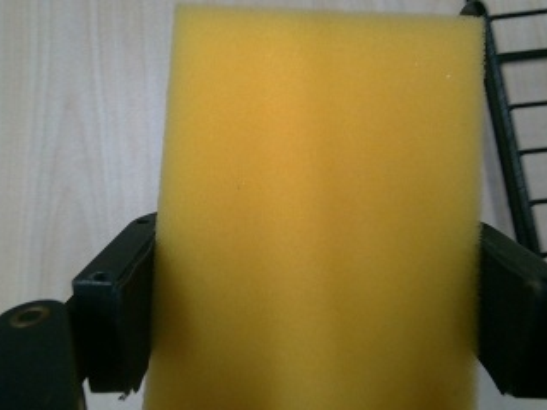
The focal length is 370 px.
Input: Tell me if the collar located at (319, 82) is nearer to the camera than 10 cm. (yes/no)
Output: The camera can't see the collar from here.
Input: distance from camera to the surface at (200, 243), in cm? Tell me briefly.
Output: 7.5 cm, roughly.
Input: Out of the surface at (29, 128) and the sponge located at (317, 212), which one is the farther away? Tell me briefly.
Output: The surface at (29, 128) is more distant.
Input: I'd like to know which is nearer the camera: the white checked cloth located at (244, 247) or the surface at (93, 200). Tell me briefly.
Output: This image doesn't seem to have a white checked cloth in it.
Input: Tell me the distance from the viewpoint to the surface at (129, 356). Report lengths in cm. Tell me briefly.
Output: Close to 6.7 cm.
